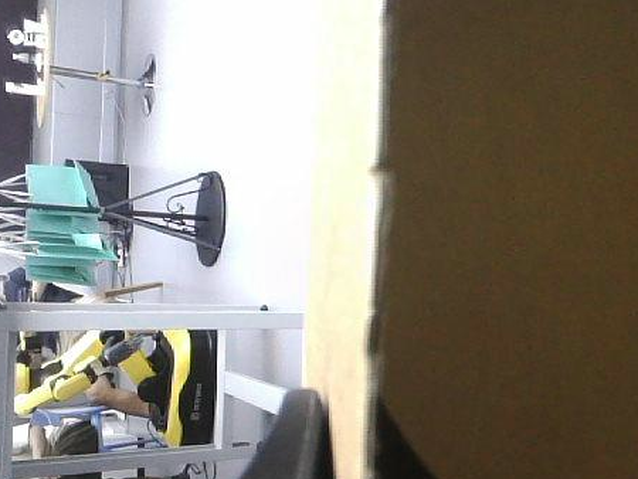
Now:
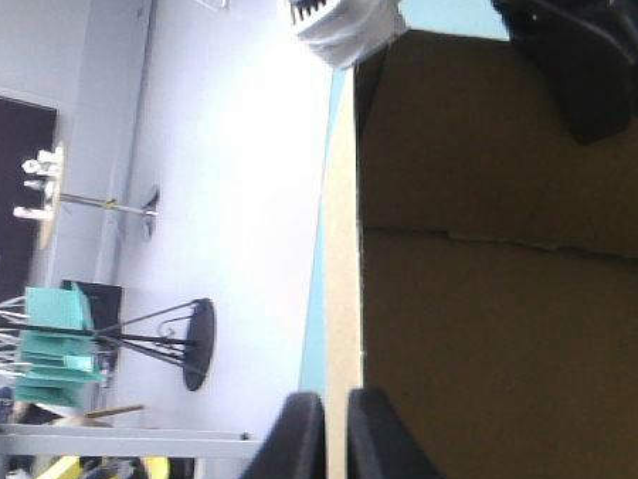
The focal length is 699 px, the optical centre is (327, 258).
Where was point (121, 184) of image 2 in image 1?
[114, 55]
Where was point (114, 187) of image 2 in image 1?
[107, 58]
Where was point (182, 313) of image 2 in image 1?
[189, 188]
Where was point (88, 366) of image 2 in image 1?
[98, 243]
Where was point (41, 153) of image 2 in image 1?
[26, 23]
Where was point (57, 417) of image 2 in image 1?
[76, 296]
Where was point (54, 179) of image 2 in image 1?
[42, 50]
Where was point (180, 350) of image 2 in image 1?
[192, 226]
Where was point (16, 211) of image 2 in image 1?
[7, 87]
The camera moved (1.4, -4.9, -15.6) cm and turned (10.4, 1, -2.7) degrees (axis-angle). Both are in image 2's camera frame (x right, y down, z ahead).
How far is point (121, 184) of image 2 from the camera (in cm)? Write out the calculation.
Same point in image 1: (114, 55)
Lens distortion: small
Without the rotation = (114, 55) rotated by (-10.4, -1, 2.7) degrees = (115, 177)
Disparity in y = 177 - 184 = -7 px, too small to triangulate
Estimated depth ~ 576.6 cm
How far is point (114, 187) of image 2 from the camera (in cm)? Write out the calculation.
Same point in image 1: (107, 58)
Lens distortion: small
Without the rotation = (107, 58) rotated by (-10.4, -1, 2.7) degrees = (108, 179)
Disparity in y = 179 - 187 = -8 px, too small to triangulate
Estimated depth ~ 573.8 cm
